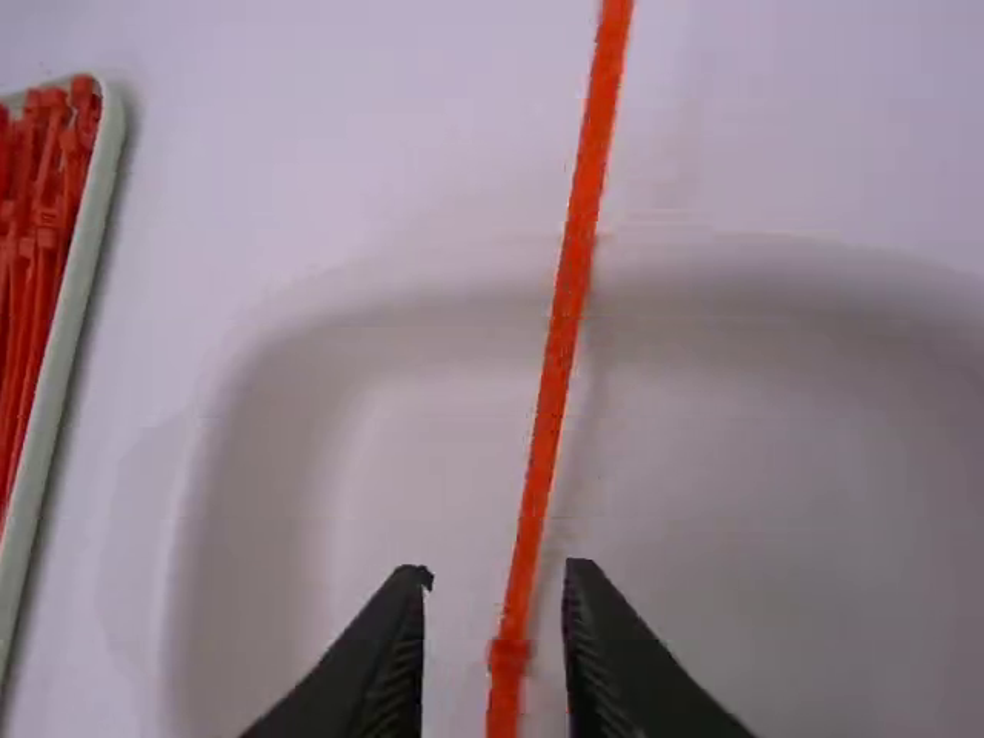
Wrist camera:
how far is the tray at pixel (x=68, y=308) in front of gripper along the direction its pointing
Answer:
I'd say 16.4 cm.
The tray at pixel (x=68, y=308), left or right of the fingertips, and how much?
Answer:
Close to 17.8 cm to the left.
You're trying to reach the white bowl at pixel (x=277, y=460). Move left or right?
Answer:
Left, as far as I can tell.
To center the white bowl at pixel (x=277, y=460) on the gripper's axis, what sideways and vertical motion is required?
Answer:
Go 6.4 cm to the left and 2.5 cm down.
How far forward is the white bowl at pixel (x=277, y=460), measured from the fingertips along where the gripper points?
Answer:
I'd say 7.6 cm.
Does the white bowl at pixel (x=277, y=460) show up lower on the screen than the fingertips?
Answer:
No.
